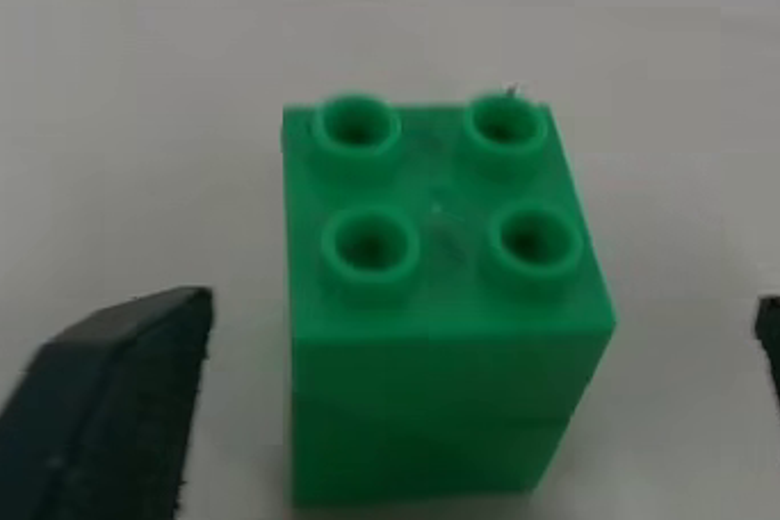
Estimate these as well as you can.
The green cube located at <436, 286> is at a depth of 0.093 m.
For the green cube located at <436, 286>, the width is 0.033 m.
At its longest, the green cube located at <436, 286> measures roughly 0.050 m.
